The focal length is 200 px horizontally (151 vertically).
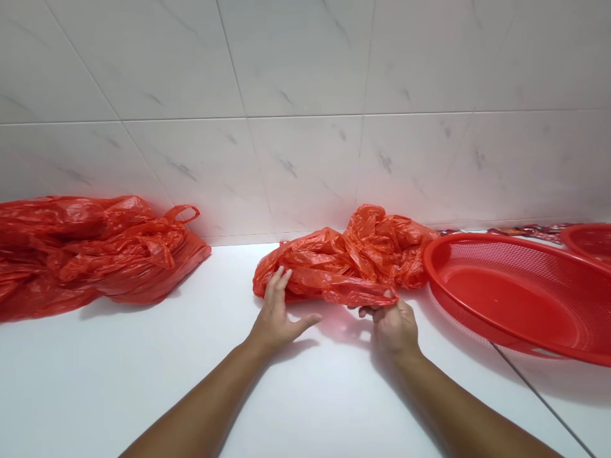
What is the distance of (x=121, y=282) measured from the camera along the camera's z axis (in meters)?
0.432

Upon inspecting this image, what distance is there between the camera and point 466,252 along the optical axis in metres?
0.510

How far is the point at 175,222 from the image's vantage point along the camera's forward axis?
1.848 feet

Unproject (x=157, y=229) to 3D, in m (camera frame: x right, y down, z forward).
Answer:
(-0.347, 0.001, 0.502)

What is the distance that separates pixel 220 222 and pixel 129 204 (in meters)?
0.211

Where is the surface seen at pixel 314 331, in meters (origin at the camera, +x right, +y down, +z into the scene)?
(0.018, 0.262, 0.387)

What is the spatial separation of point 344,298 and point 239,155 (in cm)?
46.7

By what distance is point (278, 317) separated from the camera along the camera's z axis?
0.336 meters

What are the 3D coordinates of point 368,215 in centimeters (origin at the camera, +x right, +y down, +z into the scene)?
(15.3, -4.3, 47.6)

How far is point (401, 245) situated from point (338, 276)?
8.92 inches

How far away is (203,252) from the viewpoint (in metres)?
0.618

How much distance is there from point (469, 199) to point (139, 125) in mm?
916

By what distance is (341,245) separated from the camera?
0.440m

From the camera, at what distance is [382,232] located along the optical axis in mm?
480

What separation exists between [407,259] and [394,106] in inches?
17.35

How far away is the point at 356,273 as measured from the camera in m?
0.406

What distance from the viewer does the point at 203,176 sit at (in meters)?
0.528

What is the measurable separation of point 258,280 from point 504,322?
0.522 m
